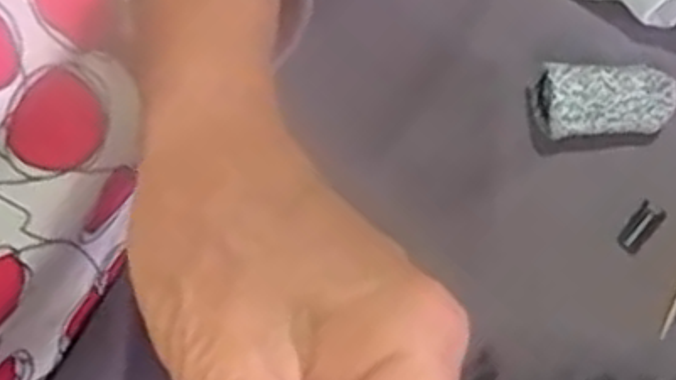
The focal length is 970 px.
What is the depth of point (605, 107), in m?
0.322
